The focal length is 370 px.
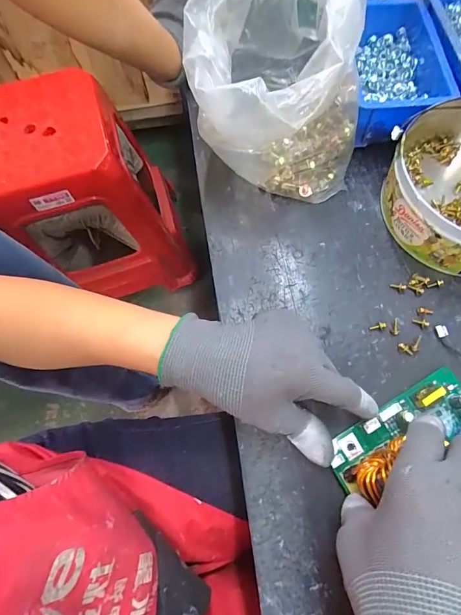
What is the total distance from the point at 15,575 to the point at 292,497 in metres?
0.173

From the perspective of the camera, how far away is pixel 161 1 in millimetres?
417

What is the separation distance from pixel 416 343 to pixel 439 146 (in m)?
0.211

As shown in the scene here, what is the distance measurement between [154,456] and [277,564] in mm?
221

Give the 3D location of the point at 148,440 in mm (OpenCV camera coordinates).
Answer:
(-94, 160, 463)

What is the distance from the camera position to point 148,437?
1.528ft

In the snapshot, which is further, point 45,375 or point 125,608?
point 45,375

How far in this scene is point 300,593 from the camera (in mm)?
254

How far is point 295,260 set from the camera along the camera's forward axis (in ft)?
1.116

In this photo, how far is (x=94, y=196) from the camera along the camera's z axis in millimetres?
821

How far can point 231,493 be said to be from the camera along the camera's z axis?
409 mm

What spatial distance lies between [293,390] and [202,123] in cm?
25.3

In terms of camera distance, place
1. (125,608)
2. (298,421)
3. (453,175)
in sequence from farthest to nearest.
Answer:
(453,175) → (125,608) → (298,421)

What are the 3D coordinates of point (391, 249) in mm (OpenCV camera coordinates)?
(152, -54, 334)

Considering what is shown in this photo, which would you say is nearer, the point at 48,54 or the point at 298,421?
the point at 298,421

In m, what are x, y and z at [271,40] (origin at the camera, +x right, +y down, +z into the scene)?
(0.042, -0.253, 0.351)

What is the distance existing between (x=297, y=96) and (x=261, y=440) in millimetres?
261

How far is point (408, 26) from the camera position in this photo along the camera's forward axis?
37.9 centimetres

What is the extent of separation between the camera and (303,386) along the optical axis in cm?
23.4

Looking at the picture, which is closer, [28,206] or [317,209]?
[317,209]

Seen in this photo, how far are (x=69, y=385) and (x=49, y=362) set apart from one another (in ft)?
1.321

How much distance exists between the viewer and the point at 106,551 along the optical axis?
0.297m

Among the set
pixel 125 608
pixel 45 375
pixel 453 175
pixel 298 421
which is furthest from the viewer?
pixel 45 375
